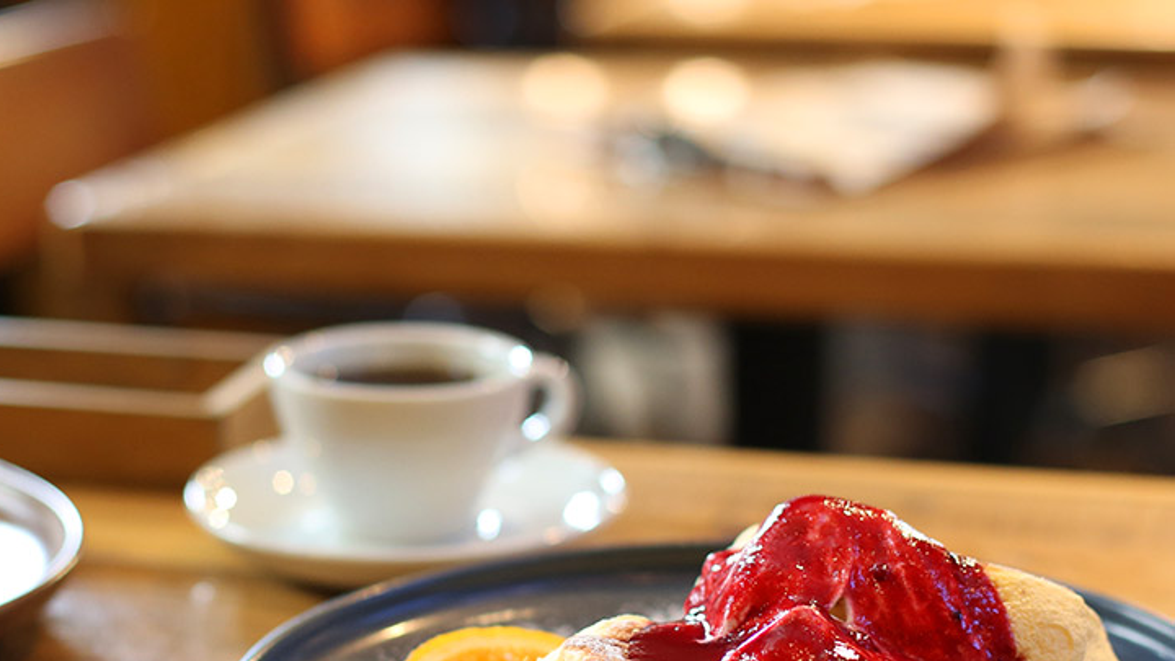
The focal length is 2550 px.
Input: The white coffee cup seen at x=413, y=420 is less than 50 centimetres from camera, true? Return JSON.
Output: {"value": false}
